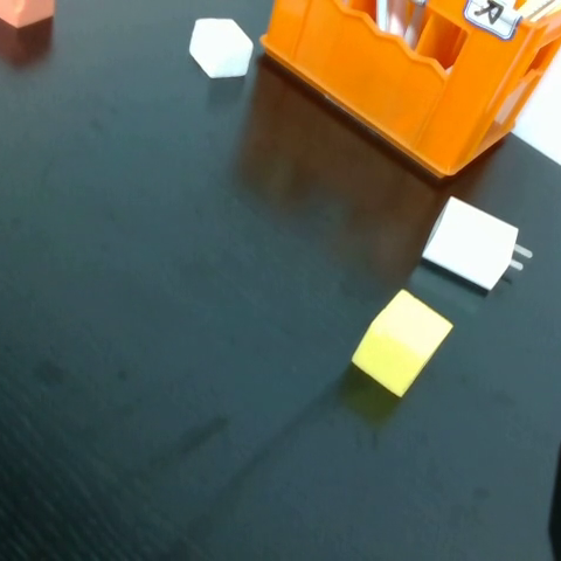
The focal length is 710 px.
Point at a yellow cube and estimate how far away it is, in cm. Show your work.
Pixel: (401, 341)
Edge pixels: (372, 379), (426, 305)
Span in the image = sqrt((426 - 372)**2 + (379 - 305)**2) = 92 px
True span ~ 5.1 cm
Distance from the camera = focal length * true span / span in the image = 710 * 5.1 / 92 = 39.4 cm
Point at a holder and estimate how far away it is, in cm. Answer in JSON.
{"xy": [399, 82], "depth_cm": 54.4}
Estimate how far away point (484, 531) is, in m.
0.360
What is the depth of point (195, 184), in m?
0.457
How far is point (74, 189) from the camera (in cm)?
41.6
